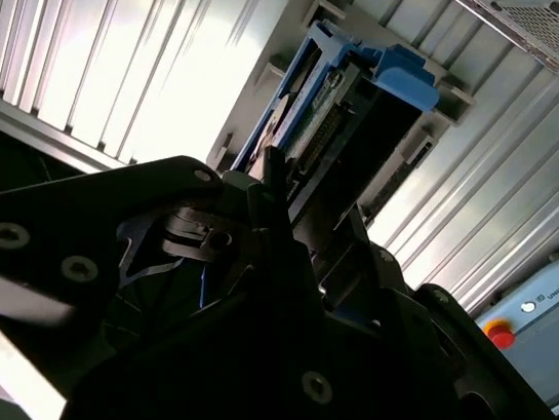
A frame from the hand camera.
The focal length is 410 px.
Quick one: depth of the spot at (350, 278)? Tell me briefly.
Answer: Estimated at 126 millimetres.
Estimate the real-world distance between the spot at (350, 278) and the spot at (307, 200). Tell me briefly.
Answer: About 29 millimetres apart.
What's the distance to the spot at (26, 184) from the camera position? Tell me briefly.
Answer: About 1385 millimetres.
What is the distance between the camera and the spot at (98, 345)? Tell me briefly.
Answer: 69 millimetres, roughly.
